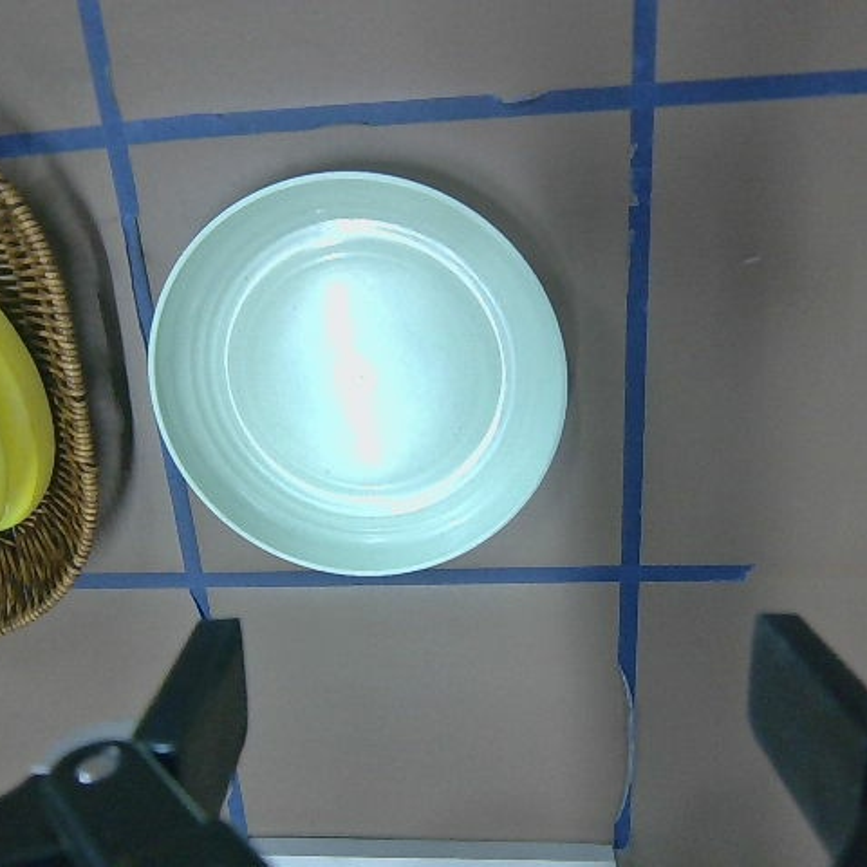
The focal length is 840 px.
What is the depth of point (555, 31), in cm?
35.7
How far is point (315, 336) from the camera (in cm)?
40.6
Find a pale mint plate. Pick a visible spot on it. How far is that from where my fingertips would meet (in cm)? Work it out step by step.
Where the fingertips would meet: pixel (495, 636), depth ≈ 15.9 cm
Pale mint plate: pixel (358, 356), depth ≈ 40.8 cm
Ahead = object depth − fingertip depth = 40.8 − 15.9 = 24.9 cm
Right of the fingertips ≈ -4.8 cm
Down from the fingertips ≈ -7.5 cm
Distance = √(ahead² + right² + down²) = √(24.9² + (-4.8)² + (-7.5)²) = 26.4 cm
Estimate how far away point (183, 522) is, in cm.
45.7
